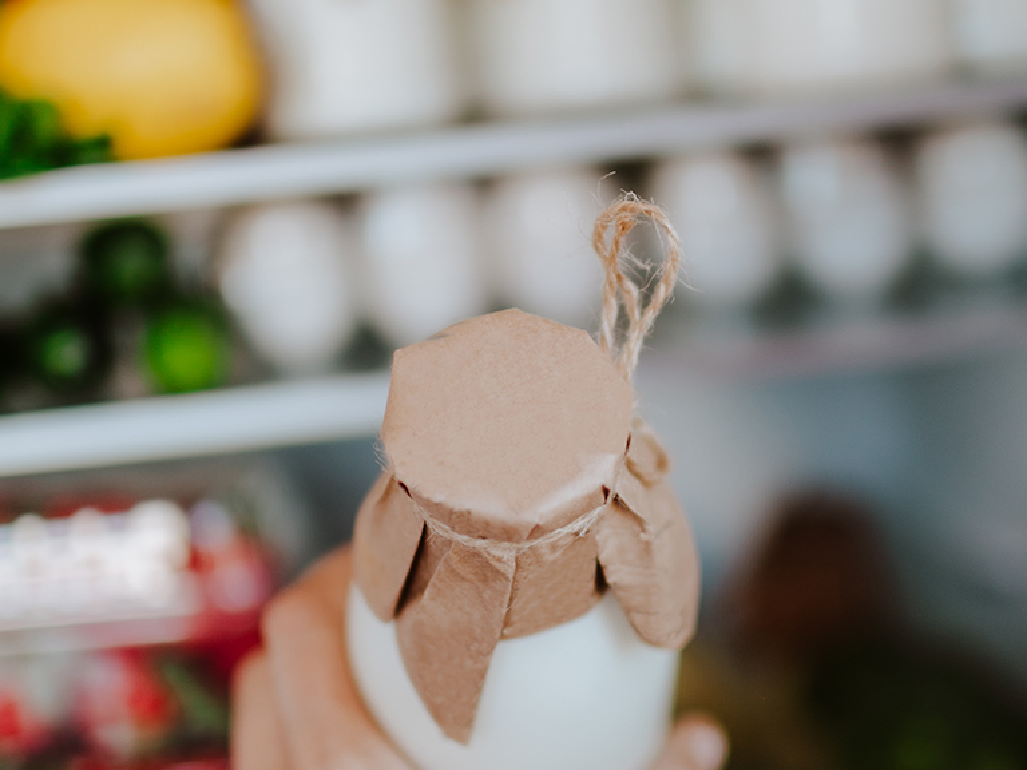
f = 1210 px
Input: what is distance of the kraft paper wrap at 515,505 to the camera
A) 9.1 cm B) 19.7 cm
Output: B
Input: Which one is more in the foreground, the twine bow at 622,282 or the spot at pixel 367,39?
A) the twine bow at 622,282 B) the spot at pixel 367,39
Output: A
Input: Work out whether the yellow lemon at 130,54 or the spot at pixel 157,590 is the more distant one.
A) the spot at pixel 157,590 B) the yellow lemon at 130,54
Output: A
